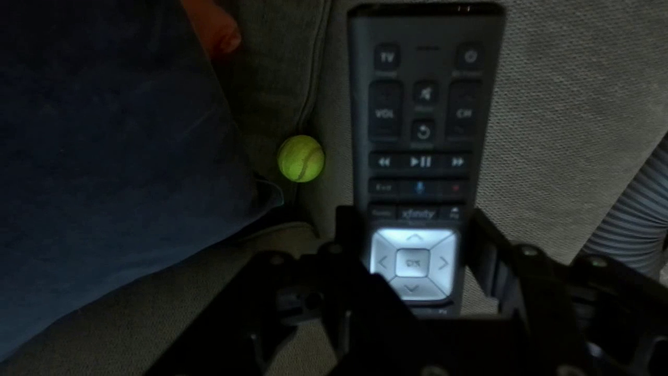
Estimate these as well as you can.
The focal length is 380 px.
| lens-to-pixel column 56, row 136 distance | 208 millimeters |
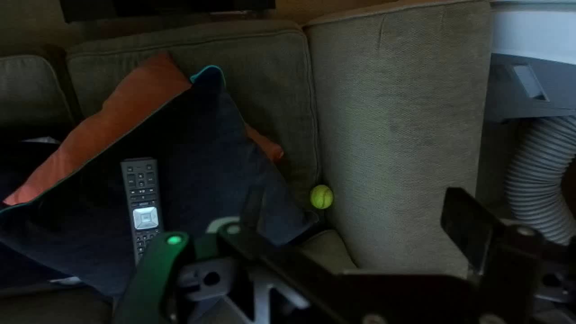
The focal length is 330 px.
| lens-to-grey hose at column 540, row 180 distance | 841 millimeters |
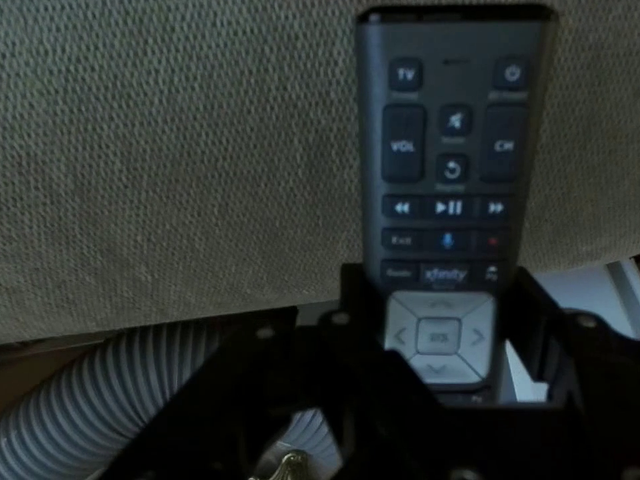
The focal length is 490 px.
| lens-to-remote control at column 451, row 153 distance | 126 millimeters |
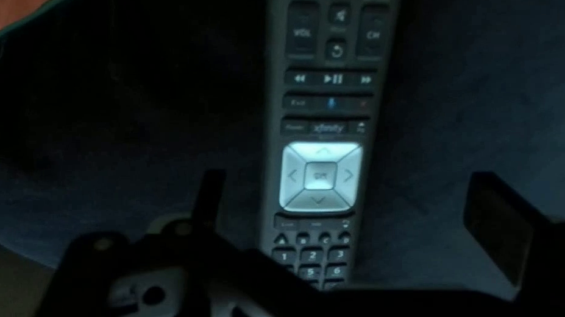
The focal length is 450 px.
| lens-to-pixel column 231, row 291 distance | 89 millimeters |
